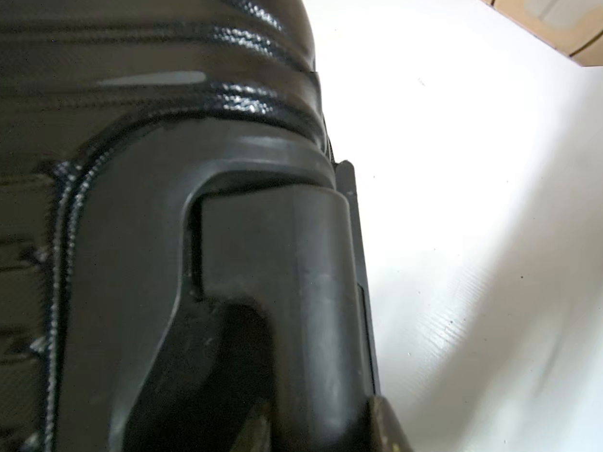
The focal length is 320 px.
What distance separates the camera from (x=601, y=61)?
0.407m

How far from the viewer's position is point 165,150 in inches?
3.02

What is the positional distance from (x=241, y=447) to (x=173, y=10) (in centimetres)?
9.8

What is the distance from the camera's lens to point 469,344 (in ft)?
0.943

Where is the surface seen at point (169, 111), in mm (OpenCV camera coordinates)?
(-31, -25, 78)

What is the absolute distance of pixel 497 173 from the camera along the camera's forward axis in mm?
329

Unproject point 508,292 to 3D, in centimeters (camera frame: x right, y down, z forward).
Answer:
(20.0, 6.0, 29.9)

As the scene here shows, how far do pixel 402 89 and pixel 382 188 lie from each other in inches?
4.44

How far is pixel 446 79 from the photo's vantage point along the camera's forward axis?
1.171 ft

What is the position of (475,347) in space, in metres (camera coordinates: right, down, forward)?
(0.161, 0.105, 0.287)

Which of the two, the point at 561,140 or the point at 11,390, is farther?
the point at 561,140

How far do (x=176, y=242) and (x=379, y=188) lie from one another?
27.1 cm

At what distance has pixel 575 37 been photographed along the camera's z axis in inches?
16.03

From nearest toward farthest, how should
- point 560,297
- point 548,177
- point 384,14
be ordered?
point 560,297, point 548,177, point 384,14

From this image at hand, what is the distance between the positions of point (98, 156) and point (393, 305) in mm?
267

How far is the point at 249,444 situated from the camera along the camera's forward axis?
74mm

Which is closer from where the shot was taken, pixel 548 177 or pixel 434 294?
pixel 434 294

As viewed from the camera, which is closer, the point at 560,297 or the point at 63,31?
the point at 63,31

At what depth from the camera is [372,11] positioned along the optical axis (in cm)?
37.6

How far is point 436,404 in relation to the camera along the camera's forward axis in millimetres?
275

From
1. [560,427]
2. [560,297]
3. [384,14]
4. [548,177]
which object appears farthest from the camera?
[384,14]

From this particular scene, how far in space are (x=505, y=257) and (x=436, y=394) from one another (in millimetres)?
141

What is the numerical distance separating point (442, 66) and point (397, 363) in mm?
306
